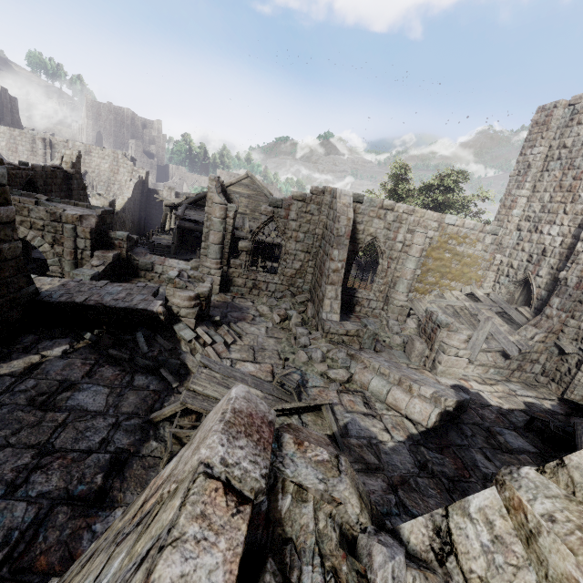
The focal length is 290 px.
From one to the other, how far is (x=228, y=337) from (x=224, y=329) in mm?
313

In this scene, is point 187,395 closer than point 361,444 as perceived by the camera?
Yes

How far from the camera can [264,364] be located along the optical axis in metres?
9.48

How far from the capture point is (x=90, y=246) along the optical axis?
12.8 m

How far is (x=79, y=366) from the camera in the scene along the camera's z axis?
25.1 ft

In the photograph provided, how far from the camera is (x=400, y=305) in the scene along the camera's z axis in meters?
15.5

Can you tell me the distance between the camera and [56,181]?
18766 mm

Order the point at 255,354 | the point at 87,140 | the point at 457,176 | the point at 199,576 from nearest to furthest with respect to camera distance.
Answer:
1. the point at 199,576
2. the point at 255,354
3. the point at 457,176
4. the point at 87,140

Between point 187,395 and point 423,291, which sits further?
point 423,291

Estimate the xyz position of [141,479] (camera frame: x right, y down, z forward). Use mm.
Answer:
(-2671, 3353, 5195)

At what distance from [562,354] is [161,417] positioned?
49.3 ft

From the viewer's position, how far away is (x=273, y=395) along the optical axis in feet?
25.3

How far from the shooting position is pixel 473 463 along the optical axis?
286 inches

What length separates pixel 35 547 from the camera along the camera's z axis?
403 cm

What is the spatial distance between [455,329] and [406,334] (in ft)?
8.02

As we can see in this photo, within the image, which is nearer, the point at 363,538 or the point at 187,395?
the point at 363,538

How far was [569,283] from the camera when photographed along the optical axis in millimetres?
11617

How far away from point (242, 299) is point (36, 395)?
889 centimetres

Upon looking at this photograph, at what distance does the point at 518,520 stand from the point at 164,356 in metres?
8.42

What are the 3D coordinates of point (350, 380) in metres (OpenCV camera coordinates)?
(1.90, 2.87, 9.41)

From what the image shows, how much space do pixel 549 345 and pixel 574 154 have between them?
8490 millimetres

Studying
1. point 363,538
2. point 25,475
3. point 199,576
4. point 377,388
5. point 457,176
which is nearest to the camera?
point 199,576

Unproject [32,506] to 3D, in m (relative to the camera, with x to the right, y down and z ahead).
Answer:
(-3.98, 3.29, 4.47)
